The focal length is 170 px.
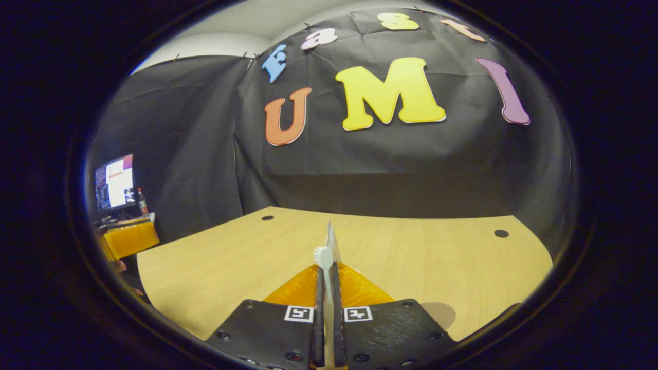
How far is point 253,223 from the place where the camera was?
62.3cm

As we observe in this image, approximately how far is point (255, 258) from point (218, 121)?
0.94 meters

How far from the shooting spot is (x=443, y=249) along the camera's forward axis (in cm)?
29.5

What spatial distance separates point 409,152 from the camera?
1.505ft

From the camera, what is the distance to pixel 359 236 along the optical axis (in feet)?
1.45

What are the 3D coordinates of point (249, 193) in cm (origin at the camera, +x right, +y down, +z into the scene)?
(-49.8, 2.5, 92.5)

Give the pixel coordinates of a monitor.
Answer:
(114, 180)

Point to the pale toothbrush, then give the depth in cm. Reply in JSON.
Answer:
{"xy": [324, 256], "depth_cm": 12.6}

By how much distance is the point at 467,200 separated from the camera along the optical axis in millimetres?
394

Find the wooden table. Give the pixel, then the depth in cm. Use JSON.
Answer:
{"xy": [436, 257], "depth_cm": 27.4}

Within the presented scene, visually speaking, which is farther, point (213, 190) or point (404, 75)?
point (213, 190)

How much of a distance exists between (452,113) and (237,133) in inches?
44.15

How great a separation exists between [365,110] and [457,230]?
0.53 metres

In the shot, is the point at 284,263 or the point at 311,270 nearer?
the point at 311,270

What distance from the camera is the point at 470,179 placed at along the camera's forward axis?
0.37 meters

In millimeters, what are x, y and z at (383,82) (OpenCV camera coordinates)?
(190, -438, 451)

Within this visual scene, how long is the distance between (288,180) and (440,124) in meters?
0.64

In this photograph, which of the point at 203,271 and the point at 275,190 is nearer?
the point at 203,271

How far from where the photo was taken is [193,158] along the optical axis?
69.6 cm

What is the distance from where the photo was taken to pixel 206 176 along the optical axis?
2.414 ft

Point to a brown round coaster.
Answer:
(440, 312)
